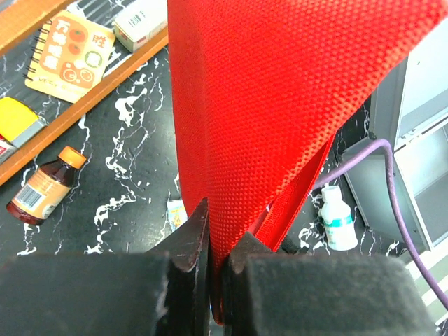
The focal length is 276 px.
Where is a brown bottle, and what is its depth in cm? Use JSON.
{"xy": [42, 184], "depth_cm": 31.8}
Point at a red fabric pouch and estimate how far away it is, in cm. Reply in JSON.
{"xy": [273, 105], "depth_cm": 6.7}
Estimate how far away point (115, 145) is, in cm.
37.8
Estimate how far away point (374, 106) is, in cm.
34.9
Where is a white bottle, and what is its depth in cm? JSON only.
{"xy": [336, 217], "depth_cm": 43.1}
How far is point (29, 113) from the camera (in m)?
0.327
